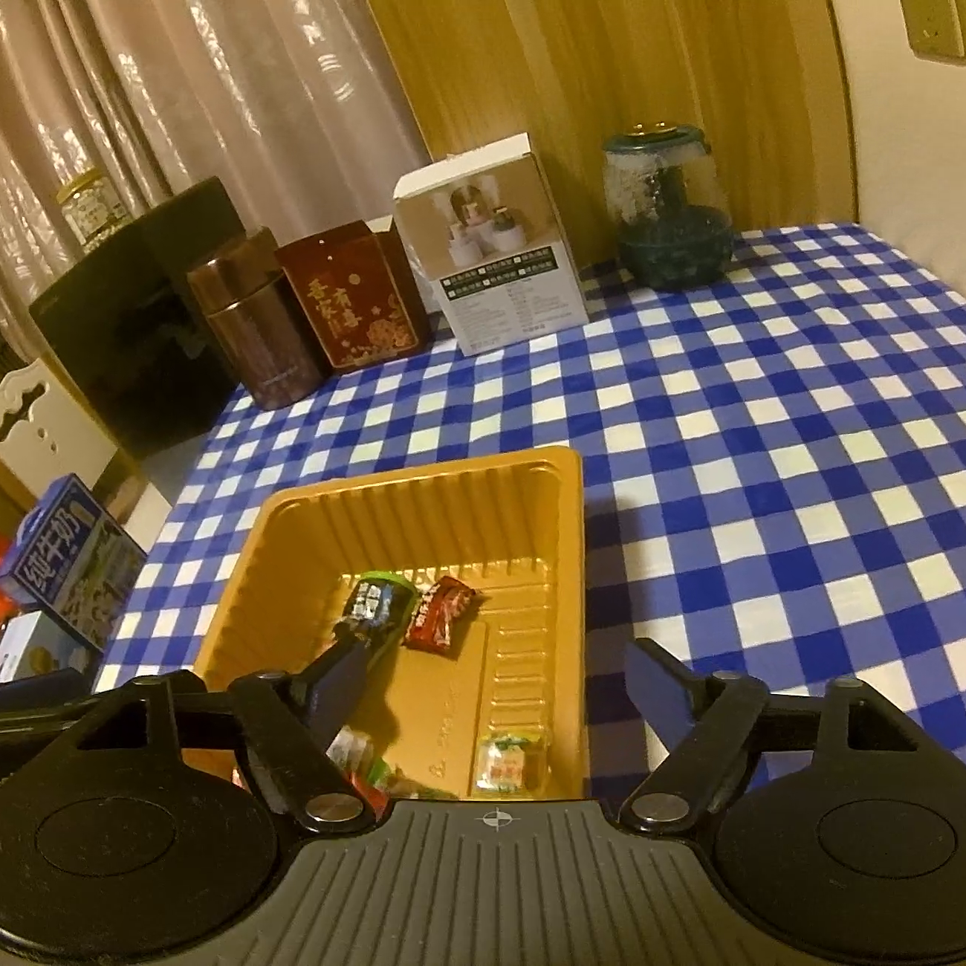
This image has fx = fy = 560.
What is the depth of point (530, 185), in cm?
42.3
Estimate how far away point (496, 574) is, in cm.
34.9
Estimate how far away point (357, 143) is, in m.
1.18
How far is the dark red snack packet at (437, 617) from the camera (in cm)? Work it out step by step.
True size ≈ 4.8 cm
Edges: (423, 649), (457, 578)
Apparent size = √((457 - 423)² + (649 - 578)²) = 79 px
Depth = focal length × true size / apparent size = 560 × 4.8 / 79 = 34.0 cm
